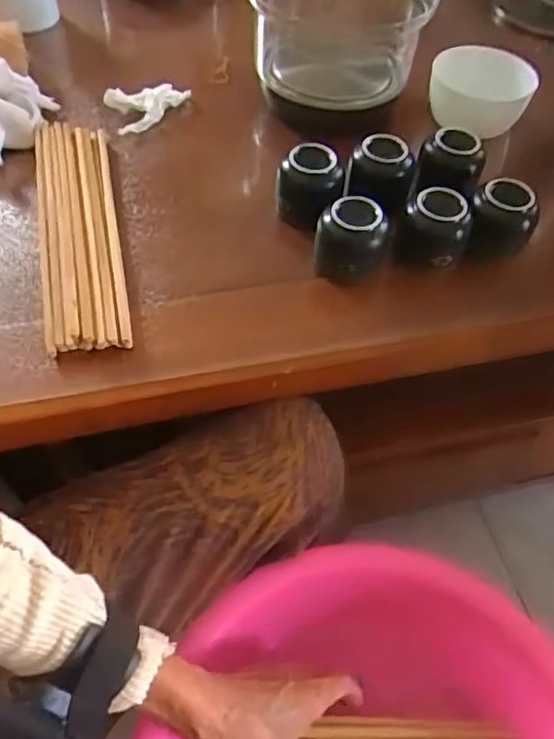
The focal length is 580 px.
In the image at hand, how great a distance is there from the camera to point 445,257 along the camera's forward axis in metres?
0.430

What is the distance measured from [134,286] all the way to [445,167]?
0.876ft

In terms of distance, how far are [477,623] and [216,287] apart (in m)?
0.318

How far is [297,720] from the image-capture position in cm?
36.5

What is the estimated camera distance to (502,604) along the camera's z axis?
1.418 ft

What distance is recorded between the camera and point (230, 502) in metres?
0.379

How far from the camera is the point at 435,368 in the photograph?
434 millimetres

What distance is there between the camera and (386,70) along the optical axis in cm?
55.9

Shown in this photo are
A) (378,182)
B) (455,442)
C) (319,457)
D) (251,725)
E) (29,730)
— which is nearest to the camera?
(29,730)

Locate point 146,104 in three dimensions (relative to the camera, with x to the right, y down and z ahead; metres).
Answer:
(-0.124, -0.250, 0.553)

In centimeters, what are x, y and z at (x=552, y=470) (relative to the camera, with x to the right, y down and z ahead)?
(34.2, 12.5, 72.6)

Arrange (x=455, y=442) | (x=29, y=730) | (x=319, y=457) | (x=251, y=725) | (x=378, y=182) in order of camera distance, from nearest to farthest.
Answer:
(x=29, y=730) < (x=251, y=725) < (x=319, y=457) < (x=378, y=182) < (x=455, y=442)

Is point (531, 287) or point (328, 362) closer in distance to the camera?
point (328, 362)

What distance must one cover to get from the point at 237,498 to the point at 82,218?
25.1 centimetres

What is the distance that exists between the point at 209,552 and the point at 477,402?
355 mm

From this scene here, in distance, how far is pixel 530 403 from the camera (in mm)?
626

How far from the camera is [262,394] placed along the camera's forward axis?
16.01 inches

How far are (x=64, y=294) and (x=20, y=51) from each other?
0.306 metres

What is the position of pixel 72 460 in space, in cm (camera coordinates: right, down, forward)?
(-17.6, 7.8, 50.2)

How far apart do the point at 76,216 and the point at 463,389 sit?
1.313 feet

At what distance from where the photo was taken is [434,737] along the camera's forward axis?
0.424m

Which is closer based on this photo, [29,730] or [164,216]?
[29,730]
